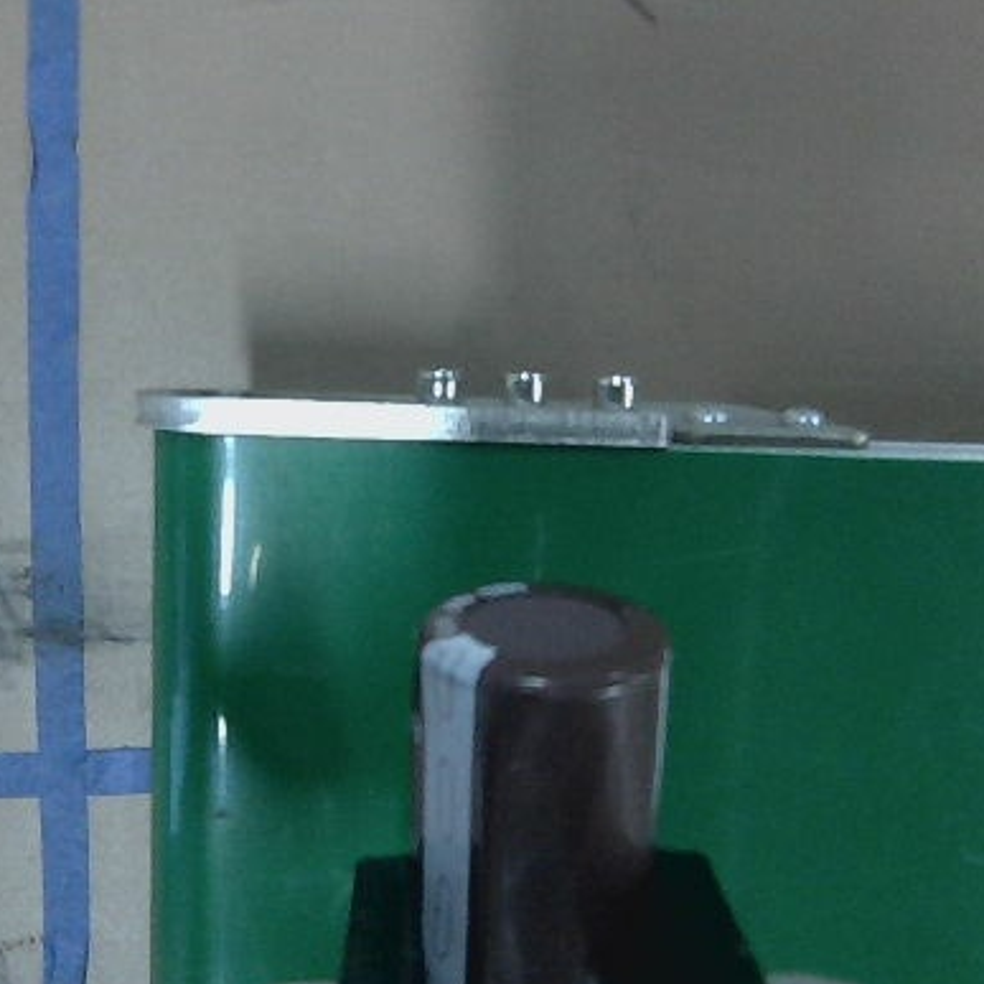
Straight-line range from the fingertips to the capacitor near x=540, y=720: 4.6cm.
